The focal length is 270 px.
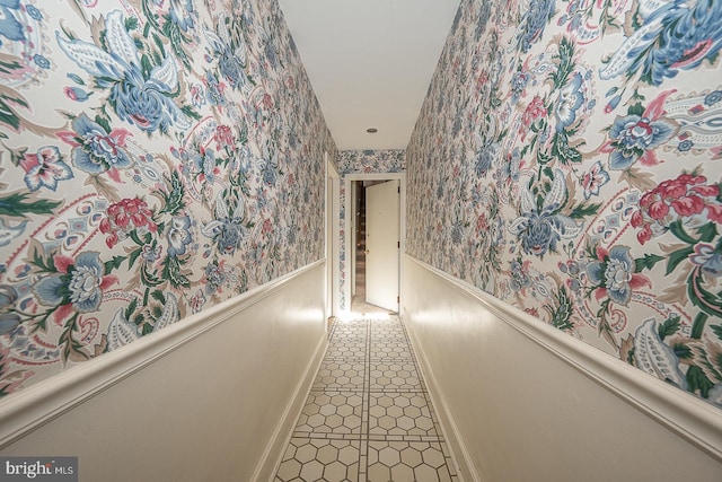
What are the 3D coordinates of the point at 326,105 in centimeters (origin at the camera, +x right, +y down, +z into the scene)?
(-33, -129, 261)

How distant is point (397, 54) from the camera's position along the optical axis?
1.89 meters

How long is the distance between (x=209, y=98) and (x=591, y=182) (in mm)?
1055

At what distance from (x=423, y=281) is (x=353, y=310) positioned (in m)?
2.00

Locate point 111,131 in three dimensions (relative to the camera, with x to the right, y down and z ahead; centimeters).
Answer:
(-50, -22, 55)

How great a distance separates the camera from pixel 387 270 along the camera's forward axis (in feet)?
13.7

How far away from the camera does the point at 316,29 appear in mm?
1686

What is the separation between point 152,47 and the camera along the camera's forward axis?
65cm

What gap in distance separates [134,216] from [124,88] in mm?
267

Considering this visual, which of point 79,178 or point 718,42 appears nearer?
point 718,42

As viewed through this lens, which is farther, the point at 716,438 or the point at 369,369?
the point at 369,369

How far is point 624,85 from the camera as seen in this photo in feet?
1.73

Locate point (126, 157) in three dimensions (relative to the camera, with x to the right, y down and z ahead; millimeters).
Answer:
(-499, -178, 583)

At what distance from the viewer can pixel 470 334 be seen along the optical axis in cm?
126

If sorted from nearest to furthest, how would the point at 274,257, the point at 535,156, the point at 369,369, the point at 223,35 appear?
the point at 535,156 < the point at 223,35 < the point at 274,257 < the point at 369,369

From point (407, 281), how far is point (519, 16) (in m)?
2.81

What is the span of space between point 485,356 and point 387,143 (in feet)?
10.0

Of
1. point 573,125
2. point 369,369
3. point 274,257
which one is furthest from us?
point 369,369

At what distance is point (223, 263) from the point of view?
942 mm

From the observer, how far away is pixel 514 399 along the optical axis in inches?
34.8

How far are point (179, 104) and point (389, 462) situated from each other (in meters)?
1.78

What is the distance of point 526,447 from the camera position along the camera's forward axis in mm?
823
